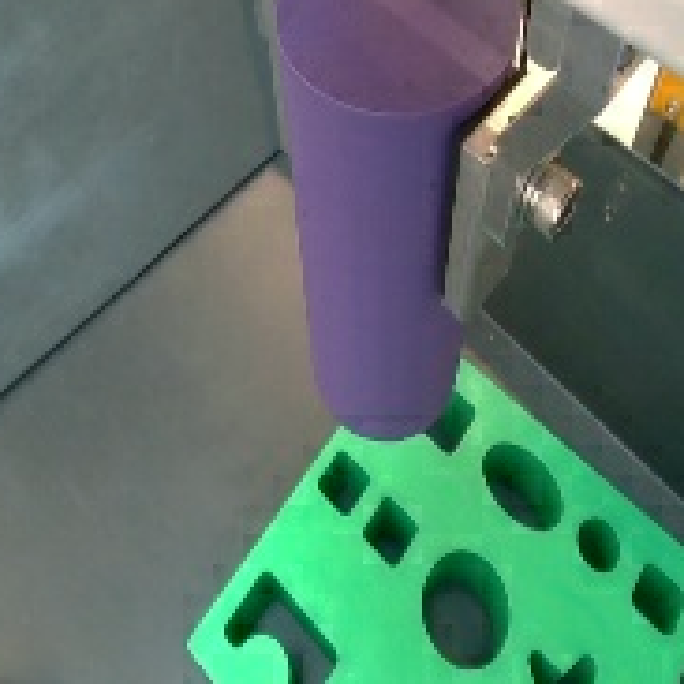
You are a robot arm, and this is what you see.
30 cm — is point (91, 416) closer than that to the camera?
no
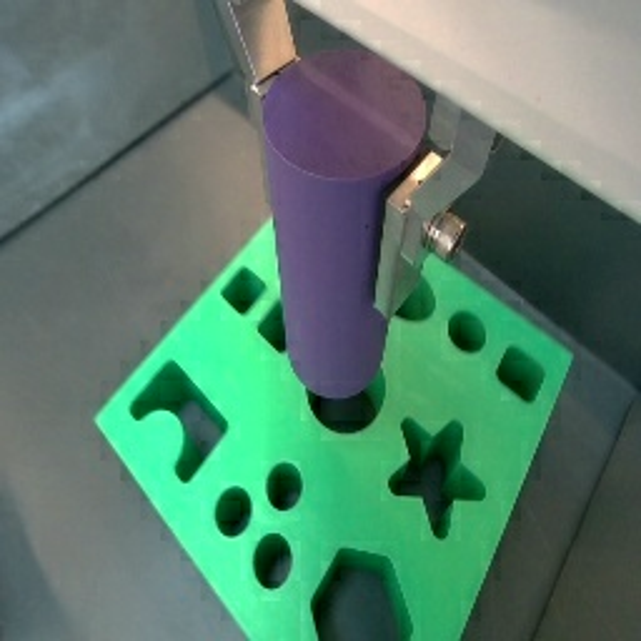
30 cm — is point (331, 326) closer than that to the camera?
yes
